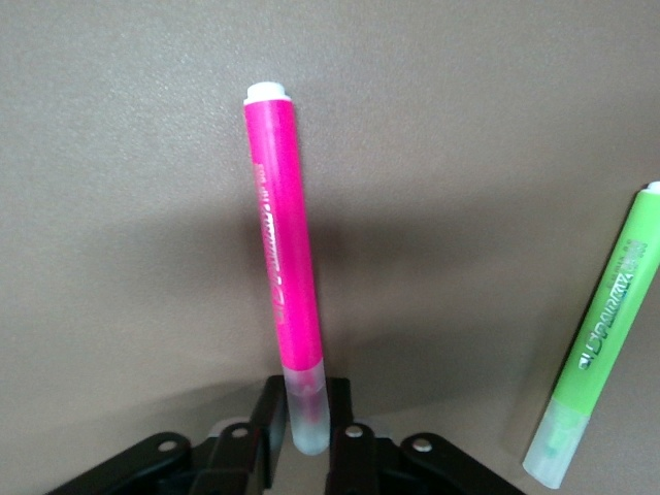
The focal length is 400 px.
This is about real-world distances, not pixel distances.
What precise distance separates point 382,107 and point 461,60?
32 mm

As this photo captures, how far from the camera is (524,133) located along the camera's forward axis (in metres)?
0.146

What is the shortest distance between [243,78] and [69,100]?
0.055 m

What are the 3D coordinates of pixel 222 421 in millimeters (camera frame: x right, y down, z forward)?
(-43, 66, 155)

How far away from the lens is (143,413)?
0.151 m

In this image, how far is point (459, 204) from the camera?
0.489 ft

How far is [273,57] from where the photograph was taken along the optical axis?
13.1 cm

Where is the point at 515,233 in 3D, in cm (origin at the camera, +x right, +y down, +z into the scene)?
(7.0, -0.7, 15.4)

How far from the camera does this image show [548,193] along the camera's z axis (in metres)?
0.152

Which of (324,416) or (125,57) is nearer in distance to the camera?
(125,57)

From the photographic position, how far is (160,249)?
13.9 cm

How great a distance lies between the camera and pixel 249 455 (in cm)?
10.6

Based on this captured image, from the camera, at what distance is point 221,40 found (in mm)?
128

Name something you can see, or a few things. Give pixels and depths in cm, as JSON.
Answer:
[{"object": "pink marker", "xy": [281, 248], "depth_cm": 13.1}]

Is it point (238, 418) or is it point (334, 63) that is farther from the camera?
point (238, 418)

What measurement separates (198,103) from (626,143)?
0.519ft

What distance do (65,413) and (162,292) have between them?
2.35 inches
